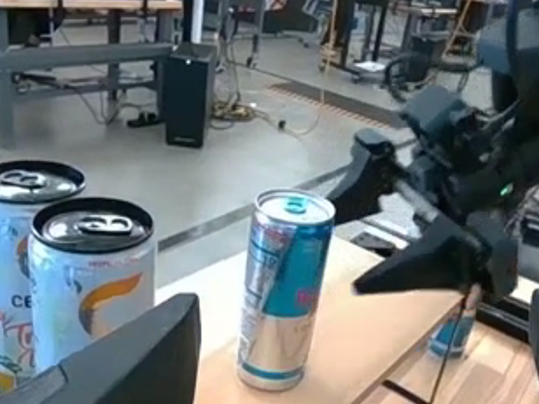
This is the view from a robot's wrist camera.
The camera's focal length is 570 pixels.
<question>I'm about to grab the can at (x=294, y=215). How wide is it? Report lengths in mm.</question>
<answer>47 mm</answer>
